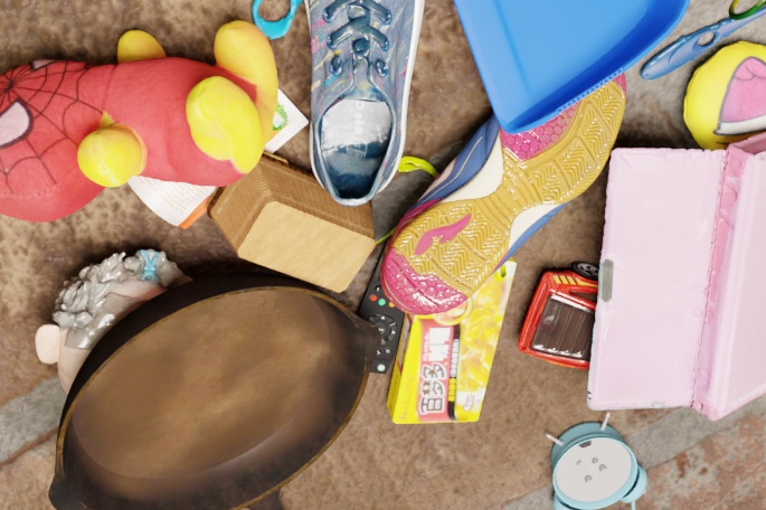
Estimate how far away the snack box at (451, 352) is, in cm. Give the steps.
Edge pixels: (508, 261), (469, 422)
Actual size ≈ 13.3 cm
Size in the image = √((508 - 469)² + (422 - 261)²) = 166 px
Focal length ≈ 1030 px
Distance from the camera = focal length × actual size / size in the image = 1030 × 13.3 / 166 = 82.5 cm
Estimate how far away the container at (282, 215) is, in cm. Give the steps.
Edge pixels: (223, 189), (365, 262)
Actual size ≈ 11.5 cm
Size in the image = √((365 - 223)² + (262 - 189)²) = 160 px
Distance from the camera = focal length × actual size / size in the image = 1030 × 11.5 / 160 = 74.0 cm
